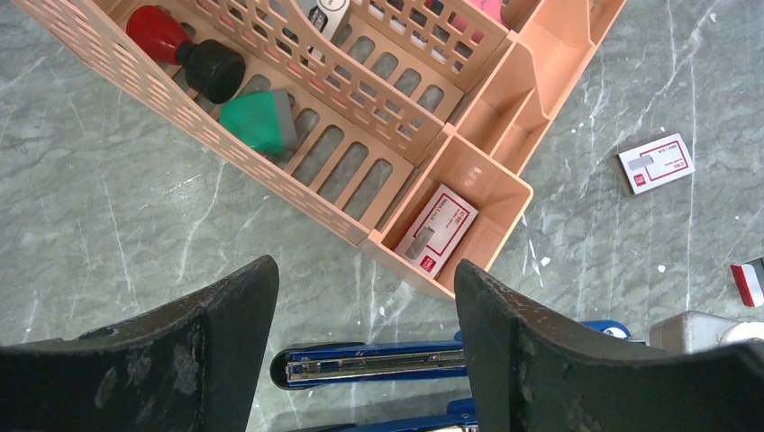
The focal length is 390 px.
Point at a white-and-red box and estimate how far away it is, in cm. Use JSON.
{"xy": [447, 216], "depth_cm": 30.2}
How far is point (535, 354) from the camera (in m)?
0.071
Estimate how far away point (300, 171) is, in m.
0.307
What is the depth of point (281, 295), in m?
0.294
